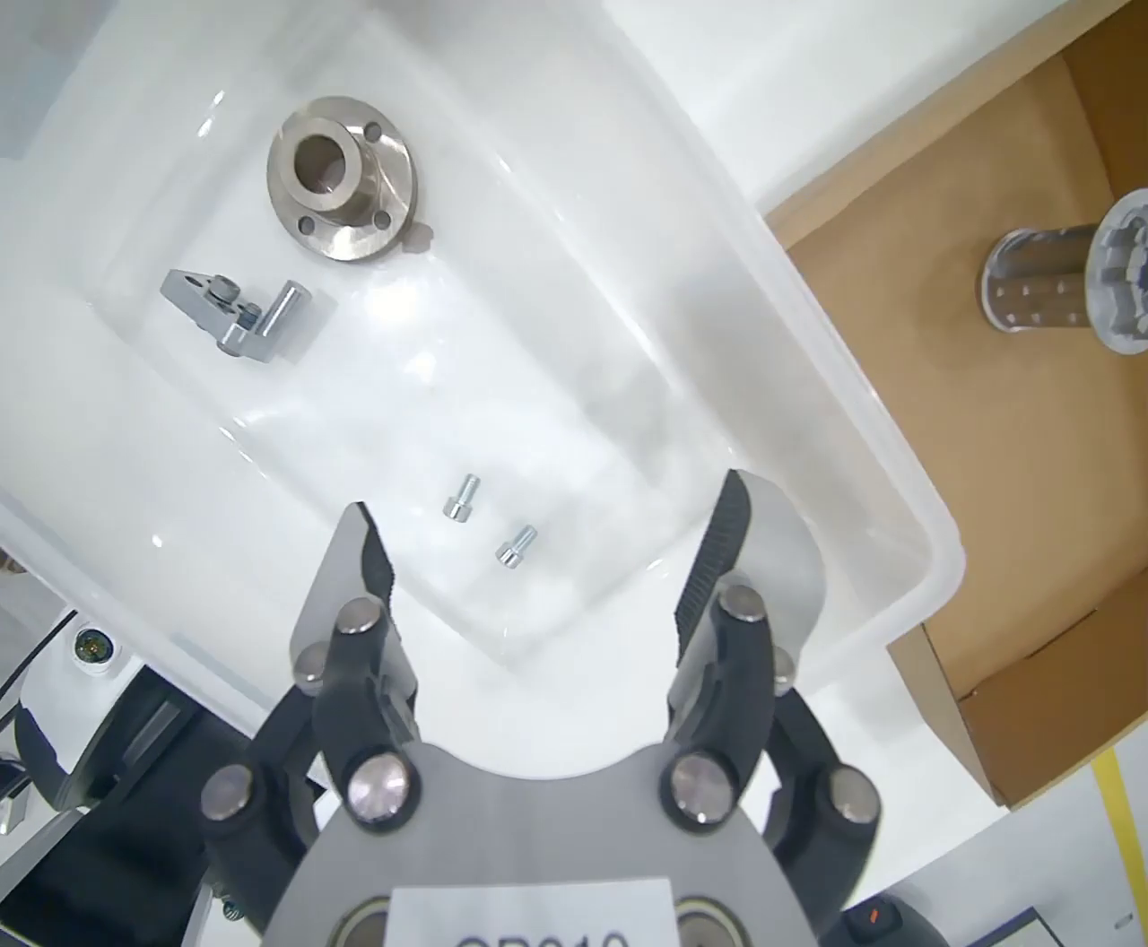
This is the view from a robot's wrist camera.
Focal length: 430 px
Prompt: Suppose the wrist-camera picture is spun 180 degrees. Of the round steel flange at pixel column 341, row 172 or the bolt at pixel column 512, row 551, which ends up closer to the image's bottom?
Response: The round steel flange.

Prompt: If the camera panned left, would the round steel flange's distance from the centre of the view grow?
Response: No.

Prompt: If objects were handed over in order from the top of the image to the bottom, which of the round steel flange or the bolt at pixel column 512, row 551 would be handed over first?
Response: The round steel flange.

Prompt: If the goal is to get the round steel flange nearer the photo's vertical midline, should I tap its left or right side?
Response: Left.

